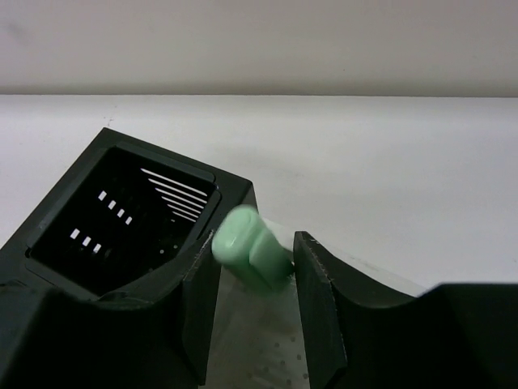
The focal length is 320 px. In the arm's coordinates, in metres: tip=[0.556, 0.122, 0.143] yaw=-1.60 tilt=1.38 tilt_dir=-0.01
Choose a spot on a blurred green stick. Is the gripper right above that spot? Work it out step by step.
Blurred green stick: pixel (252, 252)
Spot straight below the gripper: (256, 237)
Gap right in the image ≈ 0.000 m
Gap up in the image ≈ -0.014 m
Image right, in the arm's axes = (cos(yaw), sin(yaw)) = (cos(-1.60), sin(-1.60)) = (-0.029, -1.000)
Image up, in the arm's axes = (-sin(yaw), cos(yaw)) = (1.000, -0.029)
Move = gap right × image right + gap up × image up = 0.000 × (-0.029, -1.000) + (-0.014) × (1.000, -0.029) = (-0.014, 0.000) m
Goal = tip + move = (0.556, 0.122) + (-0.014, 0.000) = (0.542, 0.122) m
Length of the move = √((-0.014)² + 0.000²) = 0.014 m
Lined up (within 0.02 m)? 0.014 < 0.02, so yes
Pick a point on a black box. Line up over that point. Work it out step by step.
Black box: pixel (122, 220)
Spot straight below the gripper: (256, 237)
Gap right in the image ≈ -0.099 m
Gap up in the image ≈ 0.038 m
Image right, in the arm's axes = (cos(yaw), sin(yaw)) = (cos(-1.60), sin(-1.60)) = (-0.029, -1.000)
Image up, in the arm's axes = (-sin(yaw), cos(yaw)) = (1.000, -0.029)
Move = gap right × image right + gap up × image up = -0.099 × (-0.029, -1.000) + 0.038 × (1.000, -0.029) = (0.041, 0.098) m
Goal = tip + move = (0.556, 0.122) + (0.041, 0.098) = (0.597, 0.220) m
Length of the move = √(0.041² + 0.098²) = 0.106 m
Lined up before the move (within 0.02 m)? 0.106 ≥ 0.02, so no
